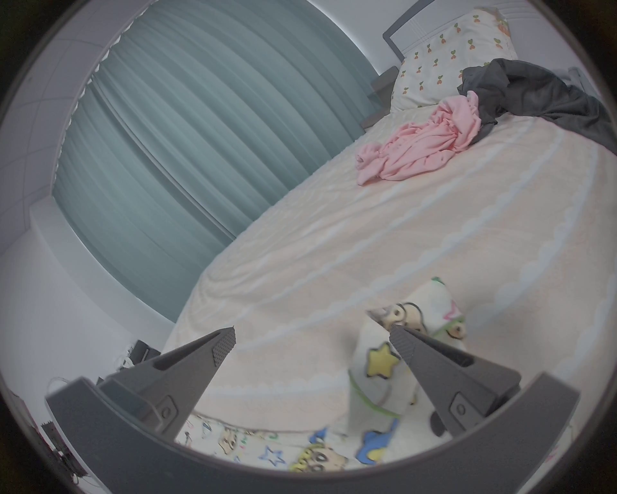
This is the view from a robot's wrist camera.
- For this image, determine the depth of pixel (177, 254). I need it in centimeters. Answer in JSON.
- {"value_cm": 126.4}
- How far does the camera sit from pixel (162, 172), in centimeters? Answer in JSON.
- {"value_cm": 93.5}
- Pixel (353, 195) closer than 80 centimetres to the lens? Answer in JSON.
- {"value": true}
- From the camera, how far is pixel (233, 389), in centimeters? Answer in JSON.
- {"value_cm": 18.3}
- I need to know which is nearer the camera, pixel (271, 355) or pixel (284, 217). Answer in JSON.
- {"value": "pixel (271, 355)"}
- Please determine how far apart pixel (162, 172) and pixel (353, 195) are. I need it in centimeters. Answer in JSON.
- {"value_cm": 140.6}
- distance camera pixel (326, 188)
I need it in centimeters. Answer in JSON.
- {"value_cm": 50.1}
